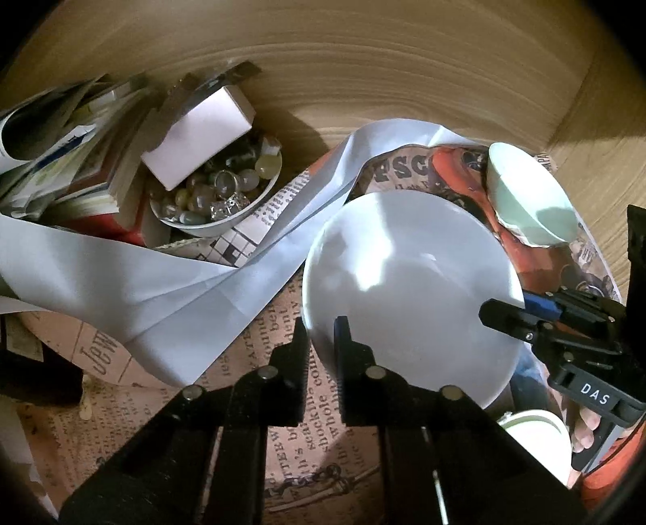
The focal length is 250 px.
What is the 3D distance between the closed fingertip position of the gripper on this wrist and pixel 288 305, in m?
0.040

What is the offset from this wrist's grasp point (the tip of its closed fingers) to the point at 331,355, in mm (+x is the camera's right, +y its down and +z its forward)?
(5, 10, -20)

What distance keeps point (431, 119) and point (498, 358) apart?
0.778 ft

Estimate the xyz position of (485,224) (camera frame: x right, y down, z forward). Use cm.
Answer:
(16.7, -3.7, 21.3)

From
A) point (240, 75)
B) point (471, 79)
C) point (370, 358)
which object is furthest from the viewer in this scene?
point (471, 79)

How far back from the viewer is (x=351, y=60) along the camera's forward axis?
0.509 feet

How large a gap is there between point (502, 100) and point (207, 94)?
0.999 feet

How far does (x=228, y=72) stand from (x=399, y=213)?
0.490ft

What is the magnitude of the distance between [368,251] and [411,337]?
66 millimetres

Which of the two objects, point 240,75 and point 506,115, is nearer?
point 240,75

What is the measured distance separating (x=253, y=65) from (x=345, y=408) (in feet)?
0.726

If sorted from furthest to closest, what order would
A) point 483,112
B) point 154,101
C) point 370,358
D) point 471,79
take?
1. point 483,112
2. point 471,79
3. point 154,101
4. point 370,358

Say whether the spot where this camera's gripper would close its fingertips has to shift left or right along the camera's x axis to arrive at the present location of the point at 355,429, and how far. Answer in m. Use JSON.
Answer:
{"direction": "right", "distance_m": 0.021}

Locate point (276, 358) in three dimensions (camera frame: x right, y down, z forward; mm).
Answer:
(-18, 38, 90)

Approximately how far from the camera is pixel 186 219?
144 millimetres

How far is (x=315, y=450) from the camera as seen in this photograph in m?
0.119

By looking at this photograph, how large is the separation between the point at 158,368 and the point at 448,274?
215 mm

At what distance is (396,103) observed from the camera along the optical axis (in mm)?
200

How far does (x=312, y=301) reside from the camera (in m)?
0.121

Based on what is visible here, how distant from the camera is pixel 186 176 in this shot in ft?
0.452

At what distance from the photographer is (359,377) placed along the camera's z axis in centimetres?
7.7

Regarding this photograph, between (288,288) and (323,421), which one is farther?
(288,288)

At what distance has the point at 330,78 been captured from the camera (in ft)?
0.553

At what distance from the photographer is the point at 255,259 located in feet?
0.540

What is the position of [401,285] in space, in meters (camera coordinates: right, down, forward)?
(0.056, 0.018, 0.169)

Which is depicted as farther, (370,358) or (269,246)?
(269,246)

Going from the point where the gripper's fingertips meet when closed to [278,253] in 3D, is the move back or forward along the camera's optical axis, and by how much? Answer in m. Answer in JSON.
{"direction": "forward", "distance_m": 0.038}
